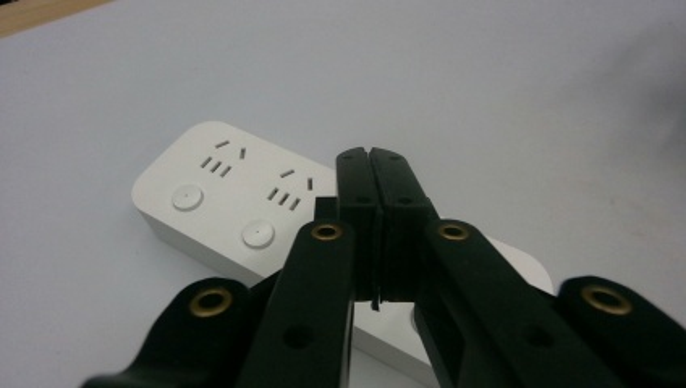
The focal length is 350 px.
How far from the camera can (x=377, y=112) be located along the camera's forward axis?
0.26m

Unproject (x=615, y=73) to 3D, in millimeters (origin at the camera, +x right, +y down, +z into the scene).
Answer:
(228, -101, 292)

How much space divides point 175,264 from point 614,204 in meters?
0.26

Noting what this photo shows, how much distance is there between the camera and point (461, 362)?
0.07 metres

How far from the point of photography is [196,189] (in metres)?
0.18

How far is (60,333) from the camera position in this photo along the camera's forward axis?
0.550ft

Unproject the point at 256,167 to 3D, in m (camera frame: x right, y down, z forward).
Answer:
(-0.046, -0.014, 0.187)

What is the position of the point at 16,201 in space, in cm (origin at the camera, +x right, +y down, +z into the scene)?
(-19.4, 0.4, 20.8)

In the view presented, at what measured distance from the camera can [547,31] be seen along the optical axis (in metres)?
0.32

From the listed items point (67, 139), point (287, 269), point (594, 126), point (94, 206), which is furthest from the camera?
point (594, 126)

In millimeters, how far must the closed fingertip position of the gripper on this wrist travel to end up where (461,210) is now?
119

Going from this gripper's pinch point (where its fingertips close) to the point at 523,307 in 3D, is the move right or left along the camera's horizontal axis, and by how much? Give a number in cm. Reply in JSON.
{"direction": "right", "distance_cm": 2.0}

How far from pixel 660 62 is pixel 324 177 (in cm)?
32.4

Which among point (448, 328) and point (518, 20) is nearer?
point (448, 328)

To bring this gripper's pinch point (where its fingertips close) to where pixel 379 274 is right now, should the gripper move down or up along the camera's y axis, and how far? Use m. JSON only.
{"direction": "down", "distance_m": 0.018}

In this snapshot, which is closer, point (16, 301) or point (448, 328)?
point (448, 328)

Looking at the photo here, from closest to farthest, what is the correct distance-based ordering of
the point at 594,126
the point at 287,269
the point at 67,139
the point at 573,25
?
the point at 287,269
the point at 67,139
the point at 594,126
the point at 573,25

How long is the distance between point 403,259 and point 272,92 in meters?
0.21

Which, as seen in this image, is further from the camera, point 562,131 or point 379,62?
point 379,62

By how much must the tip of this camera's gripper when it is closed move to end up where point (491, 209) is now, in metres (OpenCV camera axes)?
(0.080, 0.007, 0.102)

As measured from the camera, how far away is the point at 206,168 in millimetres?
186

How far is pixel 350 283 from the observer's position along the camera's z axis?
0.06 meters

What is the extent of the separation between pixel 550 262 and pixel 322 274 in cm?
18.0

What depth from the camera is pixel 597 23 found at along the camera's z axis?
33.4cm

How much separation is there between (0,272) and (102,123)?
4.30 inches

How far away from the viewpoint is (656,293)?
0.19 m

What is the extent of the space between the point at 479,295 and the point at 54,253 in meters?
0.22
